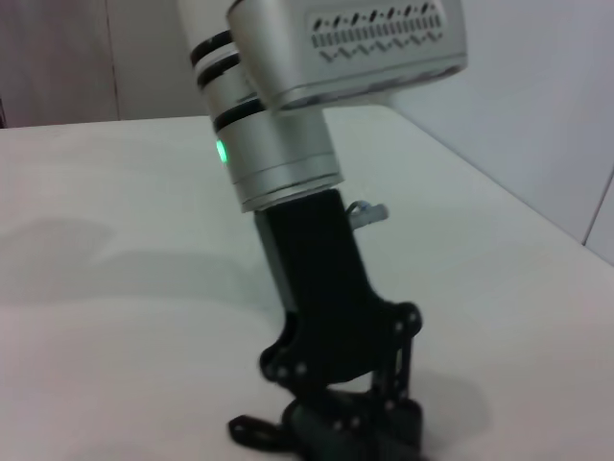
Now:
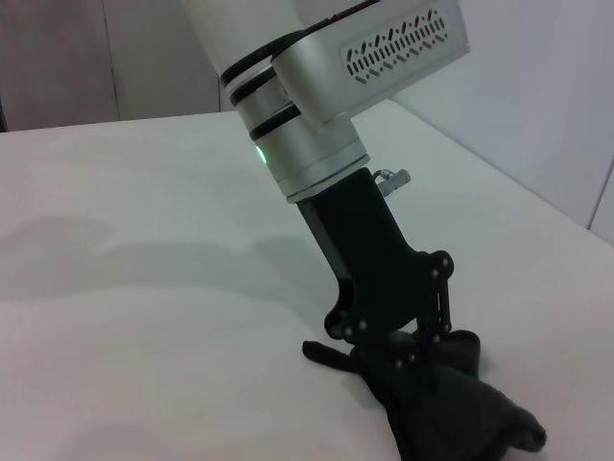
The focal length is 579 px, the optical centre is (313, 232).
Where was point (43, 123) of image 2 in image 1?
[42, 119]
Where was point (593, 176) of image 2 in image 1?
[590, 191]
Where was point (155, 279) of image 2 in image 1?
[149, 282]
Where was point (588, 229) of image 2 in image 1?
[584, 245]
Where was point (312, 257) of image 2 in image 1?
hidden
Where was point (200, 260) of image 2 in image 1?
[194, 265]
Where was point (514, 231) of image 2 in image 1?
[510, 244]
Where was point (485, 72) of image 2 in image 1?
[486, 83]
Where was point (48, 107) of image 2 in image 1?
[47, 103]
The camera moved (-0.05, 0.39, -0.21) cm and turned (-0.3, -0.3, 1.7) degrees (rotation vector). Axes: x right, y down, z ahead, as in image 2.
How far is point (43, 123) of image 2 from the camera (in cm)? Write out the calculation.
In image 1: (42, 119)
Lens distortion: small
Corrected for the turn = (42, 119) rotated by (0.3, 0.3, -1.7) degrees = (42, 124)
Parallax in x = 42 - 43 = -1 px, too small to triangulate
Estimated depth ≈ 153.4 cm
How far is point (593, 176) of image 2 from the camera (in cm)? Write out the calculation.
In image 1: (590, 191)
Lens distortion: small
Corrected for the turn = (590, 191) rotated by (0.3, 0.3, -1.7) degrees = (592, 180)
Parallax in y = 180 - 176 = 4 px, too small to triangulate
Estimated depth ≈ 56.7 cm
